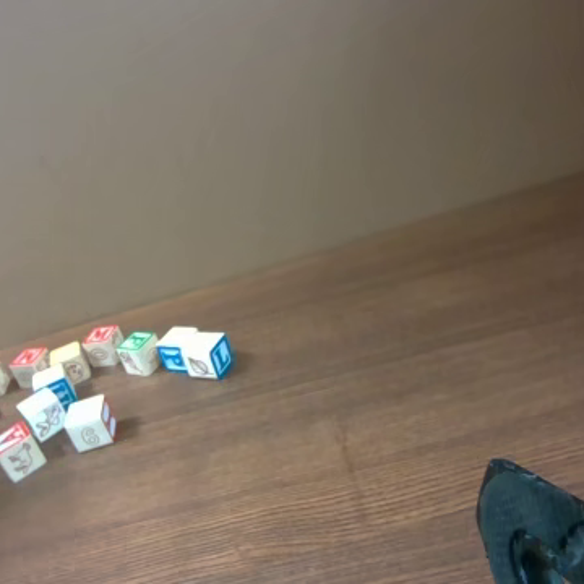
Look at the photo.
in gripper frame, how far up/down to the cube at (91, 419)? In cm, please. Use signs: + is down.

18.9

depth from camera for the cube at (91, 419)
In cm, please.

40.8

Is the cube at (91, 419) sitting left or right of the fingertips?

left

